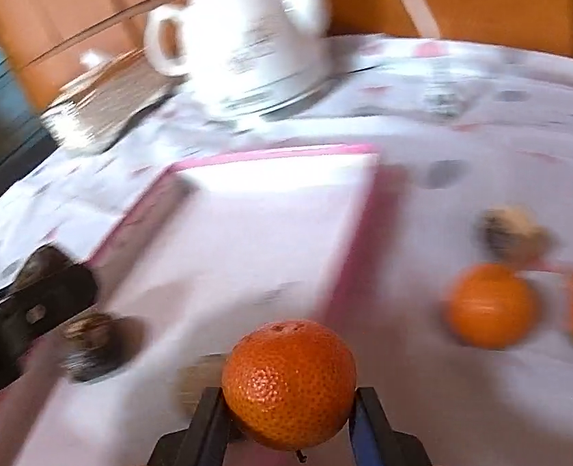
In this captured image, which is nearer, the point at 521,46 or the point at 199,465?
the point at 199,465

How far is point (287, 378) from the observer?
0.342ft

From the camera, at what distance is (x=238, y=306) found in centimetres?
24.4

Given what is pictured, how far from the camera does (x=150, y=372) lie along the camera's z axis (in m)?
0.225

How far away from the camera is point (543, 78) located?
0.341 m

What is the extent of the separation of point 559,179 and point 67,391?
0.359m

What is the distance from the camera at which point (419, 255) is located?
231mm

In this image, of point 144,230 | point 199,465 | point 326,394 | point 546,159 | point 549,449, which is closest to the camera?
point 199,465

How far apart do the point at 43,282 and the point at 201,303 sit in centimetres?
12.6

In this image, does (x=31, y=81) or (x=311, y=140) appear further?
(x=31, y=81)

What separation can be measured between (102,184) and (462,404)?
45.8 cm

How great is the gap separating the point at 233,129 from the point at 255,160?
15.1 cm

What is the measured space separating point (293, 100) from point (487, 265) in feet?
1.013

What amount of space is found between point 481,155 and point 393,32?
0.882ft

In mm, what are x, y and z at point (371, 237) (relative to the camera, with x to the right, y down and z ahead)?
(52, 2, 253)

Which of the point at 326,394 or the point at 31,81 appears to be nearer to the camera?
the point at 326,394

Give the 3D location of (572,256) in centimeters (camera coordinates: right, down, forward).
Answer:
(16.6, 0.8, 20.3)

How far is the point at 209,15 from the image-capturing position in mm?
384

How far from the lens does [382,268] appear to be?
232 millimetres

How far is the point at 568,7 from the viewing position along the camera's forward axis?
1.012 feet

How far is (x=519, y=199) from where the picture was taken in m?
0.240

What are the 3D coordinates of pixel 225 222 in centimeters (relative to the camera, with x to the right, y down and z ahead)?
(-4.6, -0.8, 31.4)

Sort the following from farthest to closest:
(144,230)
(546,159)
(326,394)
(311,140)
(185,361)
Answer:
1. (311,140)
2. (144,230)
3. (546,159)
4. (185,361)
5. (326,394)
